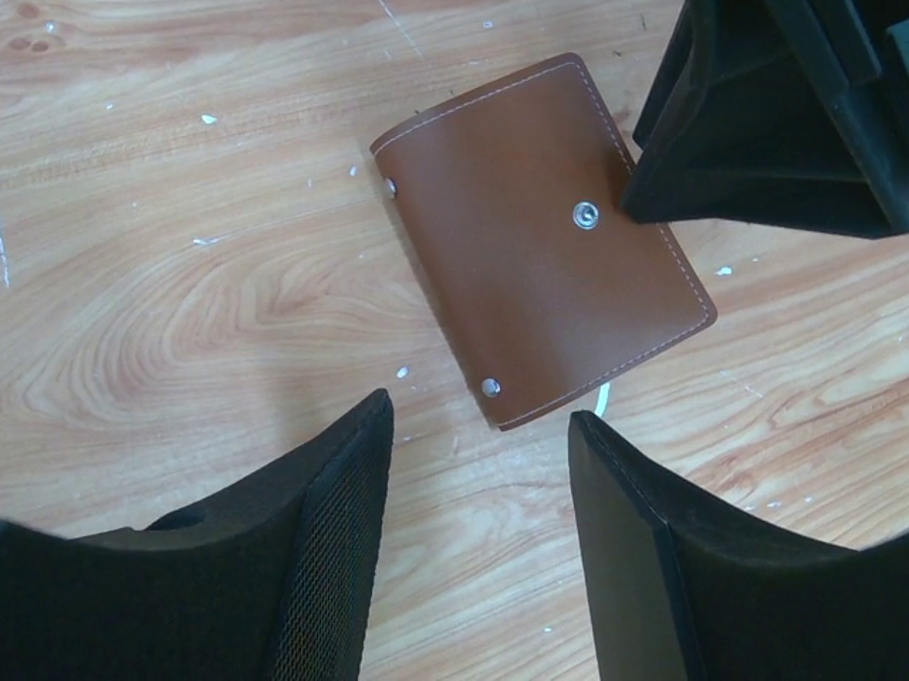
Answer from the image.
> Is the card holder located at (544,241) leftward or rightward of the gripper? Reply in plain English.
Right!
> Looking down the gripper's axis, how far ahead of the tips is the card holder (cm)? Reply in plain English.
7.4 centimeters in the pointing direction.
